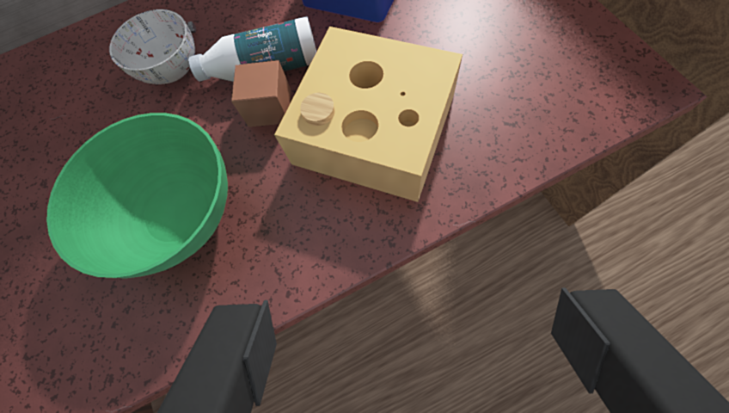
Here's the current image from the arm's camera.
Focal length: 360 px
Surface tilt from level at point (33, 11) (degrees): 90°
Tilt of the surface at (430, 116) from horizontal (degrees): 0°
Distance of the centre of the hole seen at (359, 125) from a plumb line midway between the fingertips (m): 0.203 m
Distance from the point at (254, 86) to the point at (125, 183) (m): 0.185 m
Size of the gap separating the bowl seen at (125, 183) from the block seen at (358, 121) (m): 0.057 m
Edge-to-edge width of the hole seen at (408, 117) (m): 0.021 m
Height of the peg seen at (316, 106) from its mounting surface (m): 0.009 m
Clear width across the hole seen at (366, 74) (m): 0.037 m
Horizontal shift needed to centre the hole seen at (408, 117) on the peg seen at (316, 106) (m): 0.093 m
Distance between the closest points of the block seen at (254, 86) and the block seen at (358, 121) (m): 0.026 m
